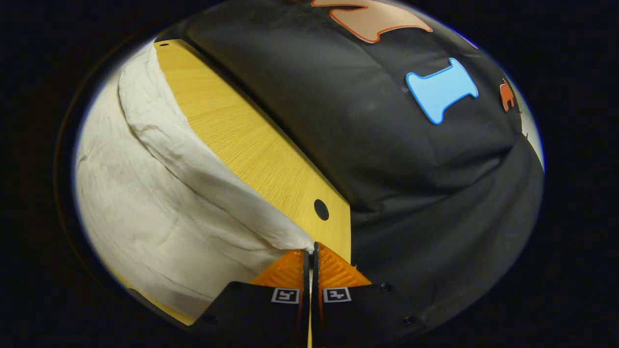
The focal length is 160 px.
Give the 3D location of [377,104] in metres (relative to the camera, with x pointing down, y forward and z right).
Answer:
(-0.185, 0.308, 0.157)

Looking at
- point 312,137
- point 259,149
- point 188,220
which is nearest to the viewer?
point 188,220

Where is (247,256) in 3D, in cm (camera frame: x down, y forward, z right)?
(9.9, 13.6, -6.7)

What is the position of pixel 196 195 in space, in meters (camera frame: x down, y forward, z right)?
(0.026, 0.138, -0.124)

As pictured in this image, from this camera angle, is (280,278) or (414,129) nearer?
(280,278)

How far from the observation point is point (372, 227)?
23.43 inches

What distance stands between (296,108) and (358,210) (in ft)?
1.464

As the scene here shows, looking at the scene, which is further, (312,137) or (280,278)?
(312,137)

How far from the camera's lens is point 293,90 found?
322 mm

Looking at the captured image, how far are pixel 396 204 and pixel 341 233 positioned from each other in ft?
0.936

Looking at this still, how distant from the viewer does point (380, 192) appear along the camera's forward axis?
483mm

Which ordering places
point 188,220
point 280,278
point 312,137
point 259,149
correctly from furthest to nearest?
point 312,137, point 259,149, point 188,220, point 280,278

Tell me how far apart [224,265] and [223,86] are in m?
0.414

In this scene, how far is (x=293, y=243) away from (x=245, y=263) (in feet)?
0.215

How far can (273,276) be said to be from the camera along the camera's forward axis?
80mm

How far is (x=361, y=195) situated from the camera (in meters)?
0.499

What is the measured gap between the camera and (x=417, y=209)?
0.531 m

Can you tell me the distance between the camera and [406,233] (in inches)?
21.39

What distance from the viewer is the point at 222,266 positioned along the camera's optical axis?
0.113 metres

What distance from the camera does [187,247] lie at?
9.9 centimetres

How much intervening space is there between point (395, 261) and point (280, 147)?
662mm

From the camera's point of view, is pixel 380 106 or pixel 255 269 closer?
pixel 255 269

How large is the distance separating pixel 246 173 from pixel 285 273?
0.197 metres
